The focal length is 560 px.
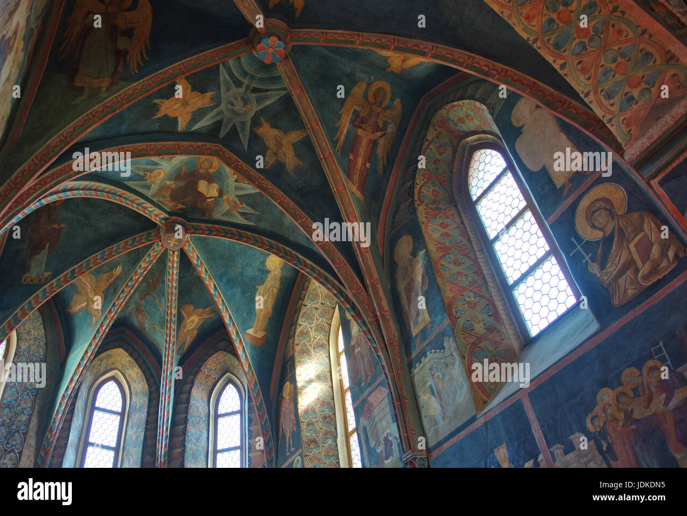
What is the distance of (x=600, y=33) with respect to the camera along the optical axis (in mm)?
6222

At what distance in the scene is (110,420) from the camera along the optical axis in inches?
584

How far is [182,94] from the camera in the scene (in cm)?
1050

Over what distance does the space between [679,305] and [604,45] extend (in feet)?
9.70

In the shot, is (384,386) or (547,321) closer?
(547,321)

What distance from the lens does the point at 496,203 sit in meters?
9.54

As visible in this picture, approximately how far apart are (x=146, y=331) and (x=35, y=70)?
903 cm

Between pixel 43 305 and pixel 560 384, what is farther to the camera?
pixel 43 305

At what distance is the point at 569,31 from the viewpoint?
6424 millimetres

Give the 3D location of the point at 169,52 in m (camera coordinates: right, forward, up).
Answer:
(-3.00, 9.57, 3.54)

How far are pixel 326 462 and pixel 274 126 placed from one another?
24.1 ft

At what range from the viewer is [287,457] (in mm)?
13136

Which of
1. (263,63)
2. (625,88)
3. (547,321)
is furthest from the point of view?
(263,63)

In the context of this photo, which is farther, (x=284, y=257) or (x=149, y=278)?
(x=149, y=278)

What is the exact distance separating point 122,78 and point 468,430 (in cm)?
803

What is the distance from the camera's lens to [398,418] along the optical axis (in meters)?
9.80

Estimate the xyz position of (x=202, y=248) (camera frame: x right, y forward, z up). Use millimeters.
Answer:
(-3565, 14080, 239)

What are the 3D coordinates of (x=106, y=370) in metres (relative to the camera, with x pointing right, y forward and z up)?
(-6.62, 15.49, -3.13)

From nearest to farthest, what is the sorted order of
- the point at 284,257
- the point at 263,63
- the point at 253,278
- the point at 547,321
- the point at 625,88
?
1. the point at 625,88
2. the point at 547,321
3. the point at 263,63
4. the point at 284,257
5. the point at 253,278

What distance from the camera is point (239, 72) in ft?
34.2

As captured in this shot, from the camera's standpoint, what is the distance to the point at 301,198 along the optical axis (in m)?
11.6

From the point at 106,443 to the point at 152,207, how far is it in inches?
255

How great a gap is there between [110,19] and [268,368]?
906 cm
